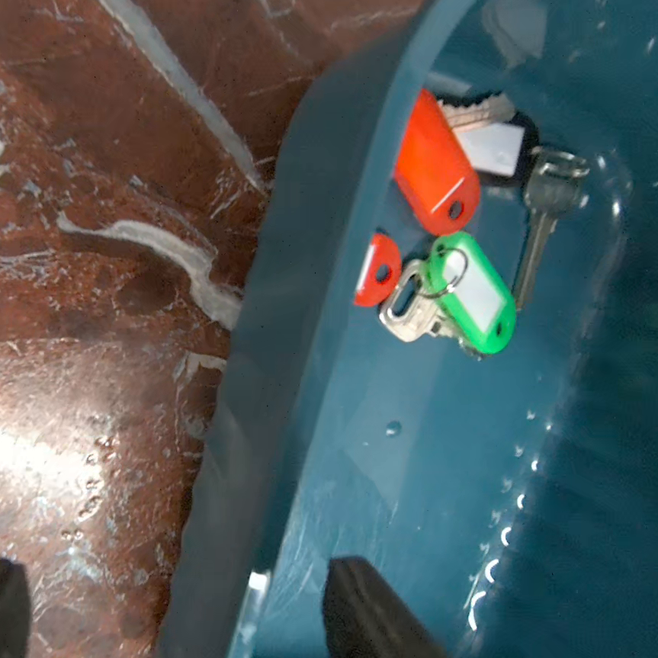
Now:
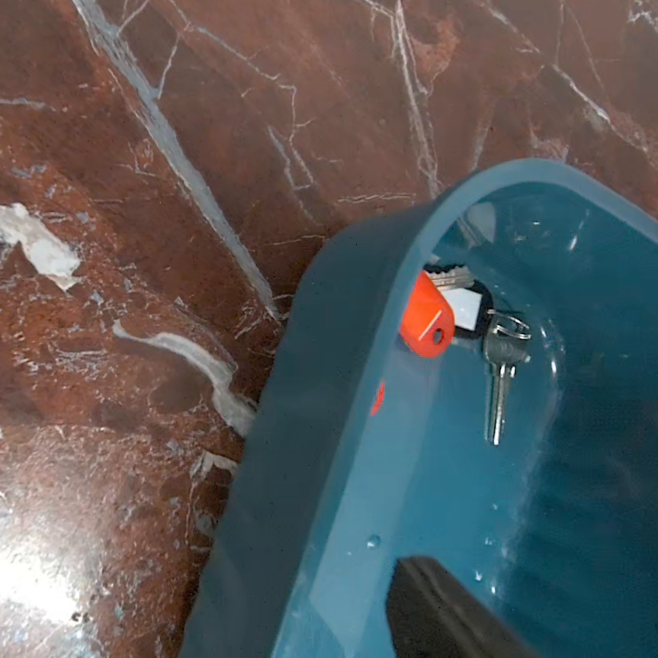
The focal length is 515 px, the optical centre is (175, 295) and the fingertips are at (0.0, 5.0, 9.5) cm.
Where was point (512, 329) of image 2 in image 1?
[563, 167]
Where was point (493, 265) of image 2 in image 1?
[544, 90]
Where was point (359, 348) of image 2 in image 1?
[339, 208]
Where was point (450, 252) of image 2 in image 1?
[484, 76]
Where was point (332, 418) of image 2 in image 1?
[311, 300]
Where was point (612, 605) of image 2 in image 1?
out of view
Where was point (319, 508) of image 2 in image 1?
[295, 409]
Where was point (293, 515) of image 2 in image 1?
[266, 421]
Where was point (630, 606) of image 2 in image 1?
out of view
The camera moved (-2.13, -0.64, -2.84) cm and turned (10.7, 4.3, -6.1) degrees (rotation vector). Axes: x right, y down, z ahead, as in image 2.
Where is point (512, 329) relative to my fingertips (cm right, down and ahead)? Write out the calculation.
Same point in image 1: (563, 167)
Lens distortion: small, but non-square pixels can throw off triangulation
Estimated depth ≈ 21.7 cm
Right of the camera ≈ 14.3 cm
Down from the camera ≈ 1.3 cm
From the fingertips = (right, down, depth) - fingertips = (14.3, 1.3, 21.7) - (0.0, 5.0, 9.5) = (14.3, -3.7, 12.2) cm
Would the fingertips close on that exact spot? no
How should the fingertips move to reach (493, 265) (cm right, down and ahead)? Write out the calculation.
Same point in image 1: (544, 90)
Lens distortion: small, but non-square pixels can throw off triangulation
Estimated depth ≈ 20.9 cm
Right of the camera ≈ 13.0 cm
Down from the camera ≈ -1.1 cm
From the fingertips = (right, down, depth) - fingertips = (13.0, -1.1, 20.9) - (0.0, 5.0, 9.5) = (13.0, -6.1, 11.4) cm
Would the fingertips close on that exact spot? no
